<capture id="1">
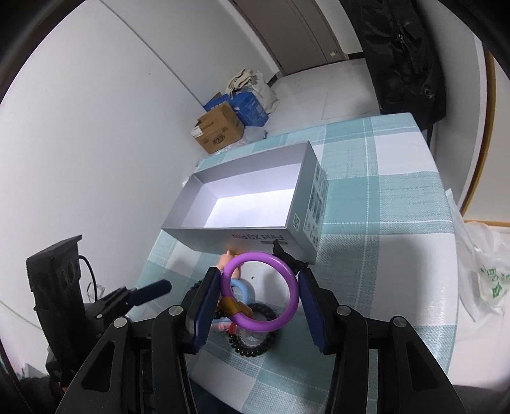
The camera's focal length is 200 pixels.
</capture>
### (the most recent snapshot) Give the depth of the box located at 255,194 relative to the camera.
about 10.3 in

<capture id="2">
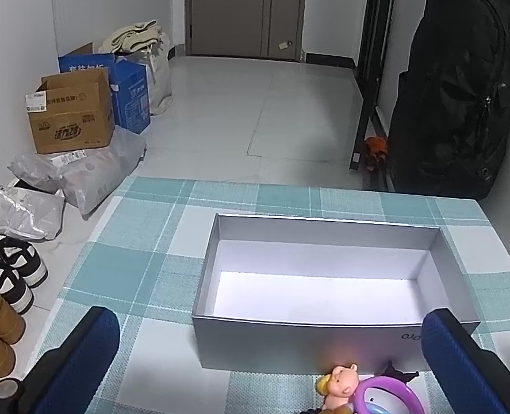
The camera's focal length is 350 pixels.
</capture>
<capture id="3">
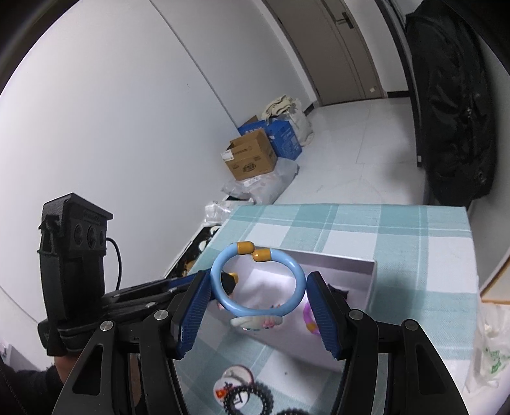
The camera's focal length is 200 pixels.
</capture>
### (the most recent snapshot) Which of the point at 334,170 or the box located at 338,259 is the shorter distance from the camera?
the box located at 338,259

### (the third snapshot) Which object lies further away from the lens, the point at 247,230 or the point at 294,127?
the point at 294,127

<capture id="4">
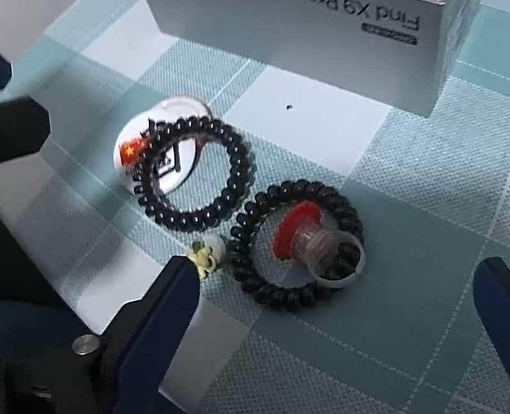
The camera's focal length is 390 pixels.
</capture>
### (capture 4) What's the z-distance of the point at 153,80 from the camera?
about 8.5 in

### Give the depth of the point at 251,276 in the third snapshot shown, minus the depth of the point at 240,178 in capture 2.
-35.3 in

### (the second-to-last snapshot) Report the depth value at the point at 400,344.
about 1.8 in

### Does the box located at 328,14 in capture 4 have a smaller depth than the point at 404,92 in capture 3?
yes

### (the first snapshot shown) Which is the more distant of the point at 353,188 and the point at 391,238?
the point at 353,188

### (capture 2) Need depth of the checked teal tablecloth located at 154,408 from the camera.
about 7.8 in

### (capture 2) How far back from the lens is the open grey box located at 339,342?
about 7.7 in

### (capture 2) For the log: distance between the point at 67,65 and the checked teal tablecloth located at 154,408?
about 51.4 in

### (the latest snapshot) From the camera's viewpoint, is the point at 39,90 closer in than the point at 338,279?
no

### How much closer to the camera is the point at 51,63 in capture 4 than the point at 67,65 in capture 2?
34.1 in

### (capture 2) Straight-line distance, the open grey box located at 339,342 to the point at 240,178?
about 39.4 in

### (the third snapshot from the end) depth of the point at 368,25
about 76.9 in

